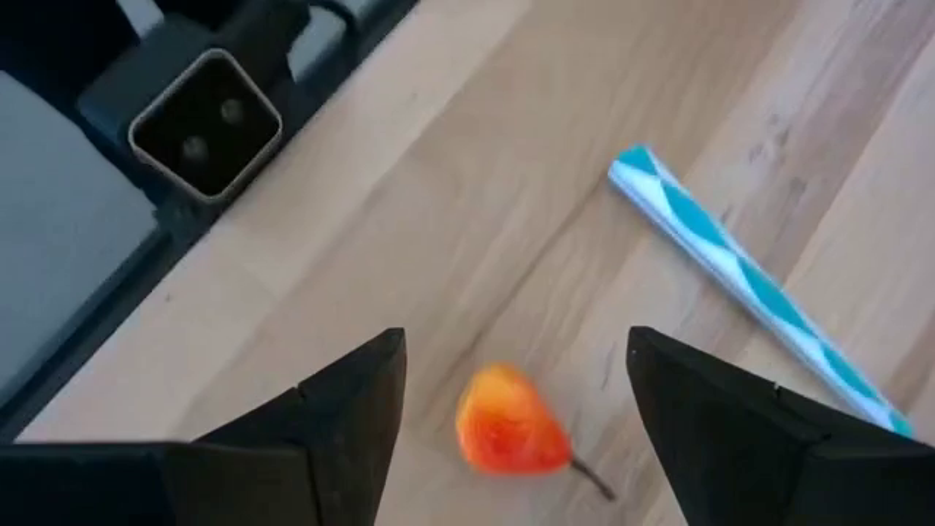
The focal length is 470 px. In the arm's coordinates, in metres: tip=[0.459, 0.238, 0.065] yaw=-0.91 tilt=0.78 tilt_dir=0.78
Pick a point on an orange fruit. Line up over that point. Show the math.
Orange fruit: at (510, 424)
Where the gripper would land: (517, 370)
Gap right in the picture ~ -0.002 m
Gap up in the picture ~ -0.015 m
Picture right, in the arm's axes = (cos(yaw), sin(yaw)) = (cos(-0.91), sin(-0.91)) = (0.614, -0.790)
Picture up, in the arm's axes = (-sin(yaw), cos(yaw)) = (0.790, 0.614)
Move = gap right * picture right + gap up * picture up = -0.002 * (0.614, -0.790) + (-0.015) * (0.790, 0.614) = (-0.013, -0.008) m
Goal = tip + move = (0.459, 0.238) + (-0.013, -0.008) = (0.446, 0.230) m
Length of the move = sqrt((-0.013)**2 + (-0.008)**2) = 0.015 m
Lined up before moving (within 0.02 m)? 0.015 < 0.02, so yes
